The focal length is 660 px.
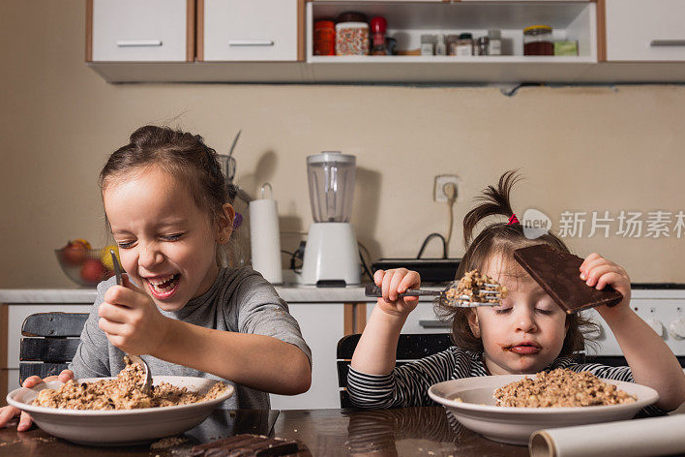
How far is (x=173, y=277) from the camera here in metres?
0.98

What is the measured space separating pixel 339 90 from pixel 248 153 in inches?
16.8

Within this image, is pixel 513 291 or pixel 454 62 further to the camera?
pixel 454 62

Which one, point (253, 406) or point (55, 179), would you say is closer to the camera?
point (253, 406)

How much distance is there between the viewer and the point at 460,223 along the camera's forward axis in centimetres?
251

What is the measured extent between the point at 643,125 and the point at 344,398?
2.01 metres

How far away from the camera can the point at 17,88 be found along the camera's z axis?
253 centimetres

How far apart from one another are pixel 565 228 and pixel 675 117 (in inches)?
24.1

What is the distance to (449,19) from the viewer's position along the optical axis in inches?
94.3

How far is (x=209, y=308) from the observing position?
3.69 feet

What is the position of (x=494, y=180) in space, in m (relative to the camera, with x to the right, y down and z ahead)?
(0.58, -0.18, 2.50)

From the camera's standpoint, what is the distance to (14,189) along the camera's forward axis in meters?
2.51

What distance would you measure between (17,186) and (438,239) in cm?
162

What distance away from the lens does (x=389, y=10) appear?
7.51ft

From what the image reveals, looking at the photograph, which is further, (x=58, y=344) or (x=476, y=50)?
(x=476, y=50)

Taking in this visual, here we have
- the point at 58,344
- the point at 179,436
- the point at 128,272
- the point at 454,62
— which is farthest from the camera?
the point at 454,62

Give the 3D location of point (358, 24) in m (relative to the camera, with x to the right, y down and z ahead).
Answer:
(0.06, -0.70, 2.26)

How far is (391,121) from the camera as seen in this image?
8.30 feet

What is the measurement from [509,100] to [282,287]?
1.17 meters

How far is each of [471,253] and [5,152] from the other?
2039mm

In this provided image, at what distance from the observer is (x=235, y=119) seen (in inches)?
99.5

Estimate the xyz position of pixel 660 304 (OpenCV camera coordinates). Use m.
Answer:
(0.95, 0.23, 1.95)

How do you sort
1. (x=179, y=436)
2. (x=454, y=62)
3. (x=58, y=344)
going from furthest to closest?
(x=454, y=62) → (x=58, y=344) → (x=179, y=436)
